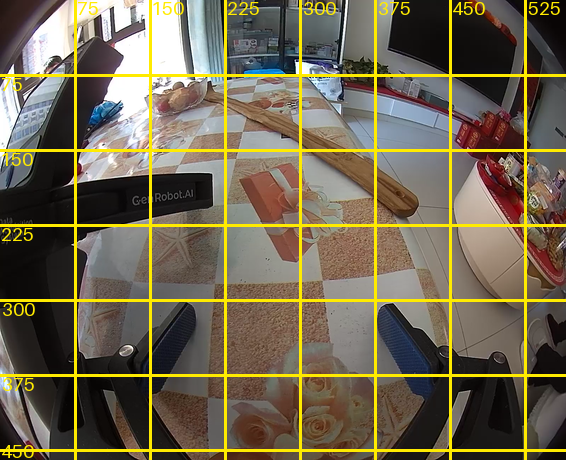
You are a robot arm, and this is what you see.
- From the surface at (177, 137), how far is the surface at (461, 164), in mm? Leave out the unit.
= 2076
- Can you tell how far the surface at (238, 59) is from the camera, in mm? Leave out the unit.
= 1270
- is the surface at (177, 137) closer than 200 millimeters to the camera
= no
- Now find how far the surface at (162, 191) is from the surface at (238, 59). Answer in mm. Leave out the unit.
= 1890
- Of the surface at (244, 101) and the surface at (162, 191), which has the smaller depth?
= surface at (162, 191)
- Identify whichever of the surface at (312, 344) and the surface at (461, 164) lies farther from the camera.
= surface at (461, 164)
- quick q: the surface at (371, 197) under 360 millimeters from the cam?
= yes
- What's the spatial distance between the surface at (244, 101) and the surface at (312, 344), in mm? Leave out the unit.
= 384
